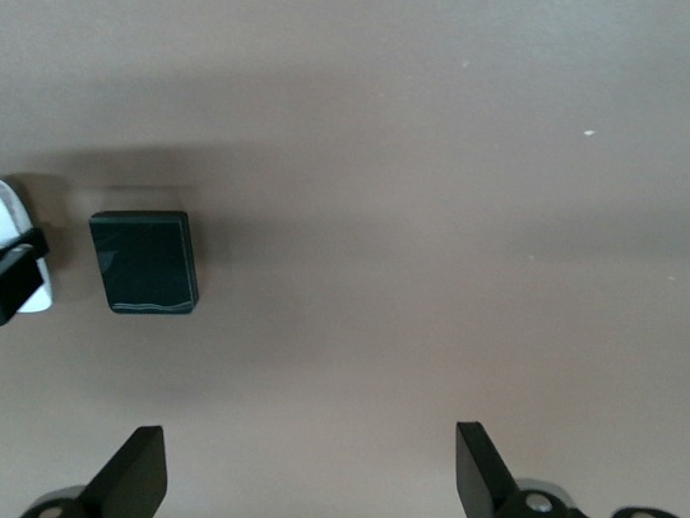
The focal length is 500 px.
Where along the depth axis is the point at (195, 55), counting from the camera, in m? Somewhere near 0.329m.
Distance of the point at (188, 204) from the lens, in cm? About 37.3cm from the camera.
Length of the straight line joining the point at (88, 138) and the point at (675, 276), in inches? Around 17.8in.
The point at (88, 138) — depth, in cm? Around 35.6cm.
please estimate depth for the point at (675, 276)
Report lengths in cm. Roughly 37.6cm.
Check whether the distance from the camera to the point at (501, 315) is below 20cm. No.
